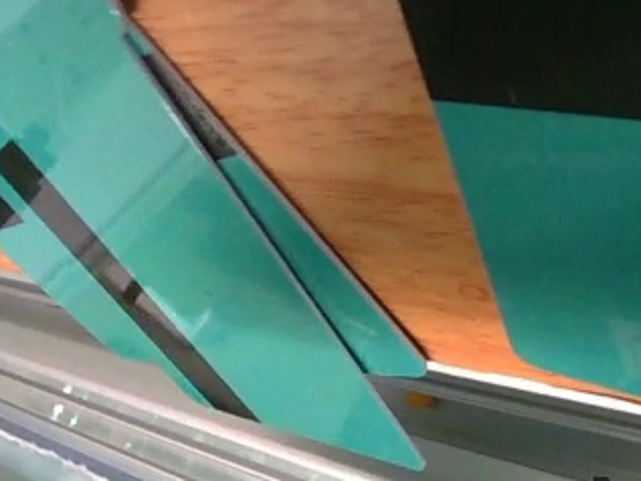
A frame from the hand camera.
Q: Estimate depth: the spot at (500, 368). (in centimeters)
A: 9 cm
Q: What distance is the spot at (433, 445) from the camera at, in centimeters?
A: 13 cm
Q: What's the range from the camera to the spot at (65, 275), in centimeters?
A: 14 cm
Q: When you look at this photo, can you tell me which of the two, the spot at (397, 128) or the spot at (160, 374), is positioned farther away from the camera that took it?
A: The spot at (160, 374)
Q: closest to cam between the spot at (193, 457) and the spot at (377, 403)?
A: The spot at (377, 403)
